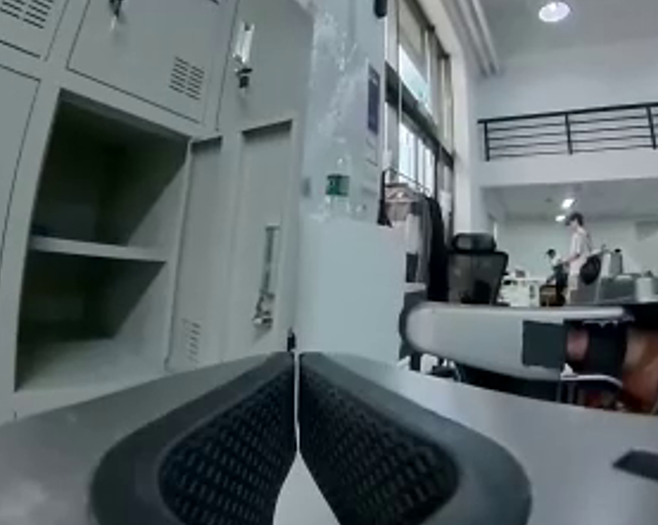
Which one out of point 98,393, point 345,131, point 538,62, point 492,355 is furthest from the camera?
point 538,62

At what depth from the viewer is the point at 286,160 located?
462 mm

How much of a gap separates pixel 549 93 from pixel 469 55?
155.3 centimetres

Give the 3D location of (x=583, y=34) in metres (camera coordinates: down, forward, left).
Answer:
(-3.630, 4.778, -4.556)

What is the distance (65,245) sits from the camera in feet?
1.367

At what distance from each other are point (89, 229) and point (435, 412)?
0.934m

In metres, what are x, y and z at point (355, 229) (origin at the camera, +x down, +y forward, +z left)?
(-0.091, 1.001, -0.074)

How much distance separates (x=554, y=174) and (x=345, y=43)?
18.730ft

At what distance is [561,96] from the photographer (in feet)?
17.027

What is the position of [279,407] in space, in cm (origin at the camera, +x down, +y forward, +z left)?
(4.2, 10.3, 1.4)

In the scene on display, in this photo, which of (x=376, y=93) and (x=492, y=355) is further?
(x=376, y=93)

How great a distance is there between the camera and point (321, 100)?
0.946m

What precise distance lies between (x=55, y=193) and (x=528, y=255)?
6425 millimetres

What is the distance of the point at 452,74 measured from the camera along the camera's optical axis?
5473mm

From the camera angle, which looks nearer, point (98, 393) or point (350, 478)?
point (350, 478)

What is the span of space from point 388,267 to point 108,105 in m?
0.912

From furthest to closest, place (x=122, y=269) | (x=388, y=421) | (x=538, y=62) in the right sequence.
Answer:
(x=538, y=62) → (x=122, y=269) → (x=388, y=421)

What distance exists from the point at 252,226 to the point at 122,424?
1.439ft

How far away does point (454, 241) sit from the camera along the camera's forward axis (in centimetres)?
276.8

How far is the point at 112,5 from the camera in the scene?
397 millimetres

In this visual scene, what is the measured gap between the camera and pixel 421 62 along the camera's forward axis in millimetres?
4445

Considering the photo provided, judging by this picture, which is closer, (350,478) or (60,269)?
(350,478)

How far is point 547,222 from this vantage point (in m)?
5.609
